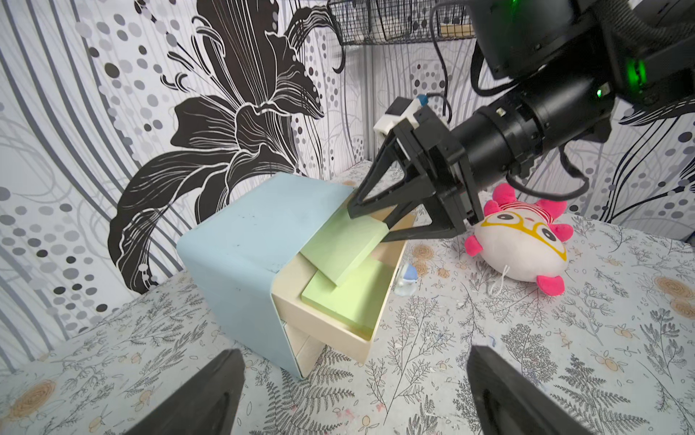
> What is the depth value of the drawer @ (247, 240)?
24.1 cm.
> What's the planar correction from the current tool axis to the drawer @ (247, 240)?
10.3 cm to the left, 3.9 cm down.
